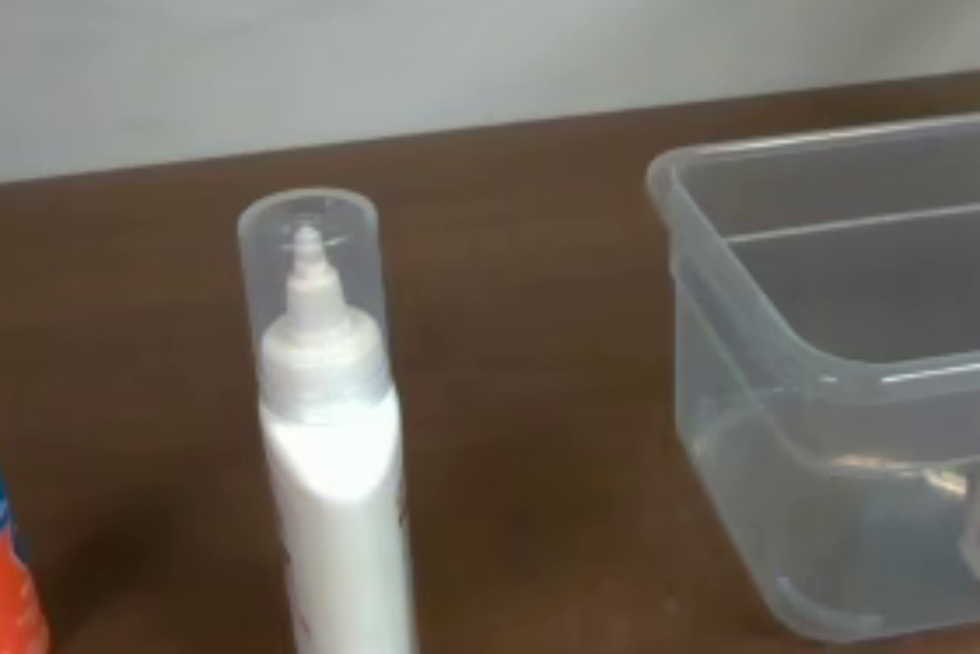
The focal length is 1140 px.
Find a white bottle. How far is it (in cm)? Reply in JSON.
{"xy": [327, 375], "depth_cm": 23.9}
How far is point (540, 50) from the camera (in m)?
0.636
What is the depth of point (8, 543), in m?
0.301
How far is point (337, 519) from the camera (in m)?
0.245
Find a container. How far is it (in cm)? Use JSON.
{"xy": [925, 260], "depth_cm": 39.6}
